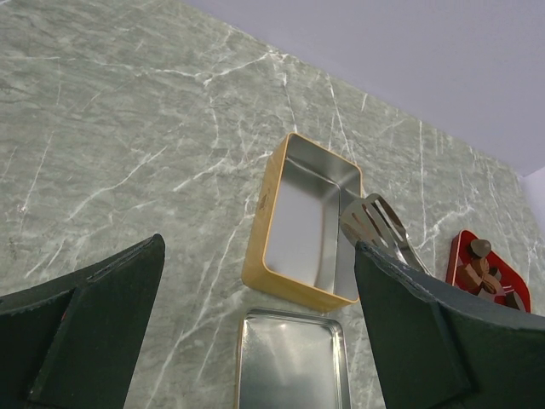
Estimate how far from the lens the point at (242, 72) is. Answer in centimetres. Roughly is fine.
50 centimetres
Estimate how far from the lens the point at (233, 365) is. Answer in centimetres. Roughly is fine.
30 centimetres
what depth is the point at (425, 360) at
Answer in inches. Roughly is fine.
3 inches
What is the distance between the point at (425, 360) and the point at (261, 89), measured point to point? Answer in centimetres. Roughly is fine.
48 centimetres
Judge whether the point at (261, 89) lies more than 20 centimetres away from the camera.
yes
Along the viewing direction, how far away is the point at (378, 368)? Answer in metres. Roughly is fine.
0.12 metres
